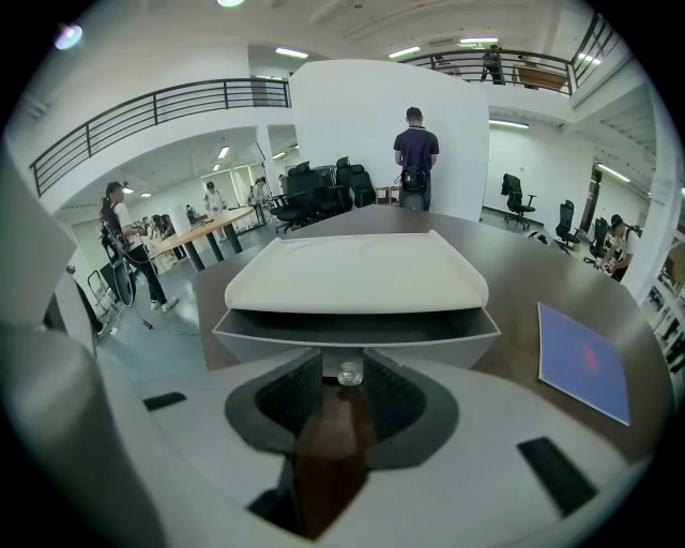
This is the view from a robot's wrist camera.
Calculate the distance from the spot at <263, 222> to the spot at <450, 238>. Answer in m. Digits only.
=> 4.28
Where in the image can you see a person?
=> <415, 148>
How far does the camera sit from the spot at <462, 264> (m)? Digits only.
=> 0.14
